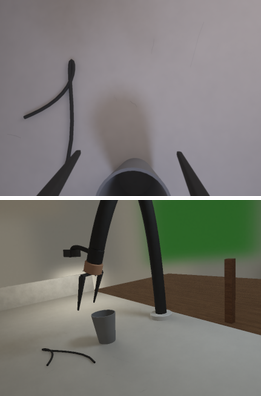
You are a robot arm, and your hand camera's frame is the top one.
1. Estimate, in the real 3D scene, the distance from the cup at column 133, row 181 to pixel column 101, row 2. Answer in centimetres. Digits only.
29.7
2. Quick one: depth of the cup at column 133, row 181 in centimetres? Digits only.
26.4
3. what's the real distance pixel column 170, row 169 to pixel column 214, row 78
Answer in centimetres. Digits only.
15.7
4. depth from camera for pixel column 170, row 169
Answer in centimetres. Digits only.
26.7
5. What's the camera depth reading for pixel column 195, row 16 in centimetres? Digits only.
29.2
6. Give the depth of pixel column 101, row 2 relative to the camera. Answer in centimetres. Digits only.
30.3
7. How far is pixel column 214, row 78 from where the picture was taken in centimetres? Digits only.
27.9
8. how far away is pixel column 195, row 16 from pixel column 254, row 139
Answer in centimetres. Digits only.
21.4
